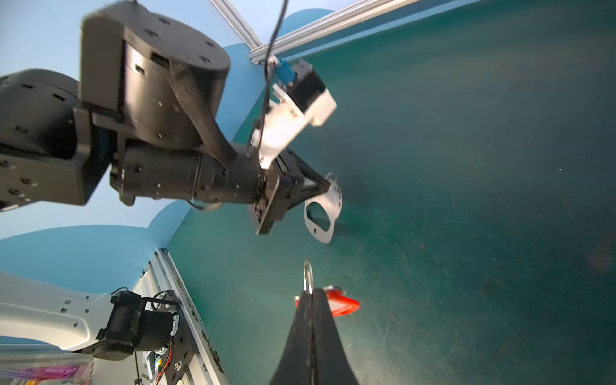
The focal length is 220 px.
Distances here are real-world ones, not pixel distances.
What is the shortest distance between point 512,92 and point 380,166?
0.618 ft

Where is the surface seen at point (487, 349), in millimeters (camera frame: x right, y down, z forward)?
(160, 147, 195)

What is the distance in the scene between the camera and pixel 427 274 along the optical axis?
0.809ft

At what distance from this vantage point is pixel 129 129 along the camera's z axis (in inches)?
5.68

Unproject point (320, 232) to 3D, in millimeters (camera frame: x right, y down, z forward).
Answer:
(16, 87, 356)

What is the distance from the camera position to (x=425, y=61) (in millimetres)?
400

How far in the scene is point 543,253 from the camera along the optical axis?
20.2 centimetres

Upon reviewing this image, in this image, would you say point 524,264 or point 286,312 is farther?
point 286,312

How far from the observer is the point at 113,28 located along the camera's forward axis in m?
0.12

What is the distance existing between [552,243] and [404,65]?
13.81 inches

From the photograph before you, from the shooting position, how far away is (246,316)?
0.37 metres

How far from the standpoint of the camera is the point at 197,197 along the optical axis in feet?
0.61

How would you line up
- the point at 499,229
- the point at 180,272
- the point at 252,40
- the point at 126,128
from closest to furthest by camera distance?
1. the point at 126,128
2. the point at 499,229
3. the point at 180,272
4. the point at 252,40

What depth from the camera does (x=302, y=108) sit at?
19.3 cm

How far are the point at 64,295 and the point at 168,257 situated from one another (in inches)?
13.39

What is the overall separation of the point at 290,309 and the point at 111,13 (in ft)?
1.16

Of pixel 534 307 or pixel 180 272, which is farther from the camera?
pixel 180 272

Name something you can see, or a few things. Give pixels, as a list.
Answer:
- plate (325,213)
